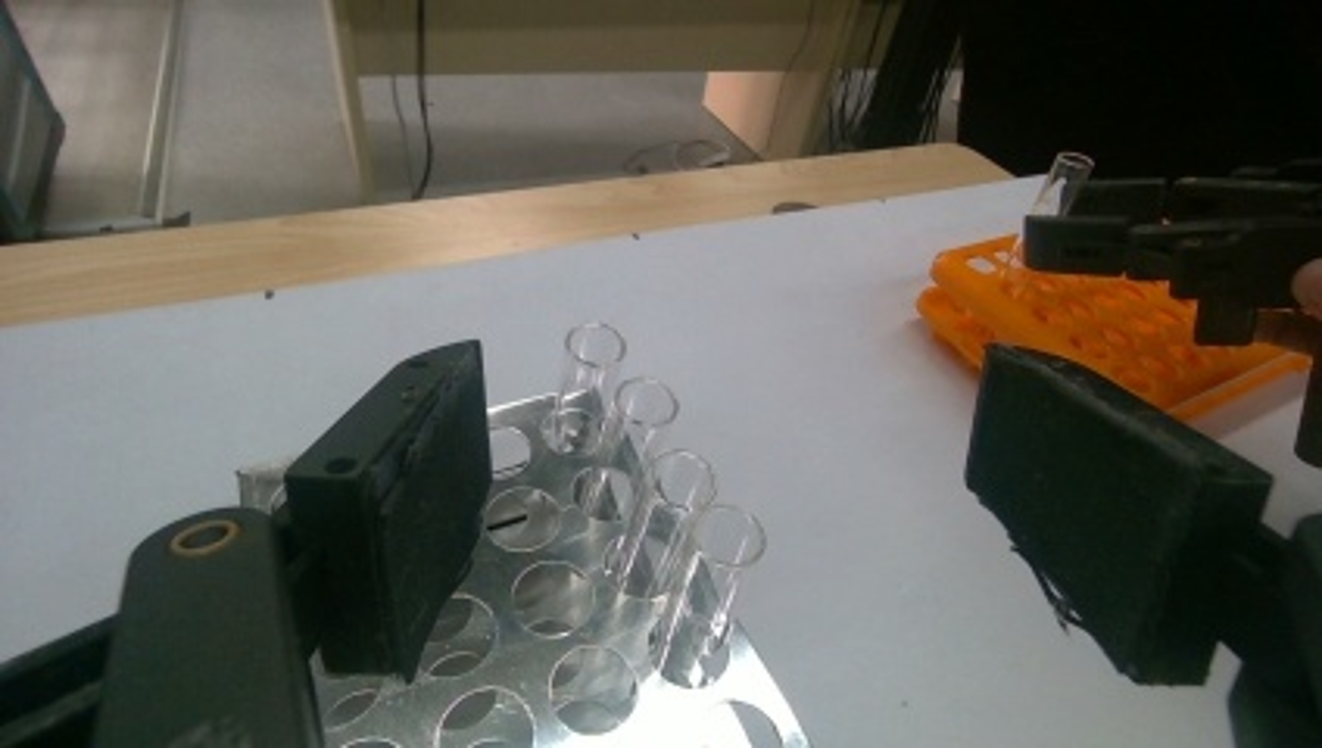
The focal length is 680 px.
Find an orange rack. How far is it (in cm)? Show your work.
Pixel: (1108, 322)
Edge pixels: (935, 284), (1264, 382)
Span in the image = √((1264 - 935)² + (382 - 284)²) = 343 px
Real span ≈ 17.3 cm
Distance from the camera = focal length · real span / span in the image = 680 · 17.3 / 343 = 34.3 cm
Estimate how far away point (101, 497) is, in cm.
23.8
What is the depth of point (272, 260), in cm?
37.9
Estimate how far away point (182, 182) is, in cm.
156.4
